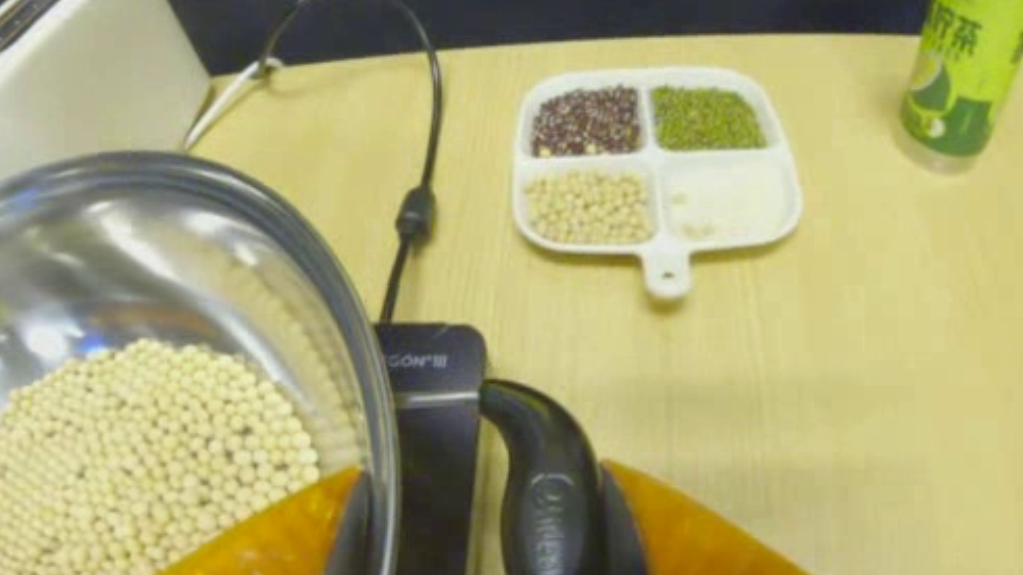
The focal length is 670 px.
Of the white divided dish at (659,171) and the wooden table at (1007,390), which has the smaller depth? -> The wooden table.
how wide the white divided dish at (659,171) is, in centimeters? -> 16.4 cm.
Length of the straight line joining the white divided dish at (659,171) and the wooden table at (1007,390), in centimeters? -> 23.4 cm.
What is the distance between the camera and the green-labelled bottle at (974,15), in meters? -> 0.261 m.
